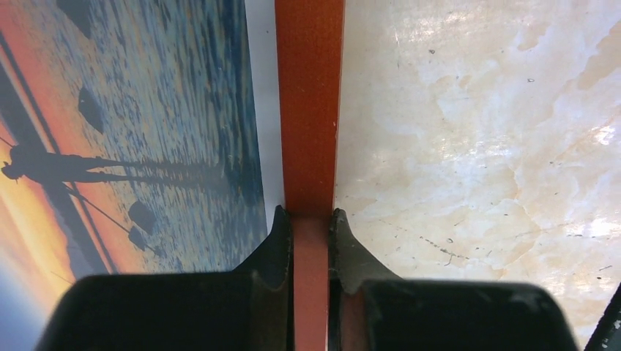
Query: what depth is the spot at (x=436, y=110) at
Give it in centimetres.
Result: ~12.8 cm
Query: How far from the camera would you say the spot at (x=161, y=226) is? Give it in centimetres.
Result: ~16.8 cm
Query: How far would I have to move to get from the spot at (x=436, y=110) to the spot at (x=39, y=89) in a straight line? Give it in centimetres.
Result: ~16.6 cm
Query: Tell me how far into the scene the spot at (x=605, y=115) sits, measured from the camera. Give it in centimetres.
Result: ~12.4 cm
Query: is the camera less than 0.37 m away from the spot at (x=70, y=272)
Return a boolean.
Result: True
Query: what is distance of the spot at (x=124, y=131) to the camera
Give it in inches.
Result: ~5.5 in
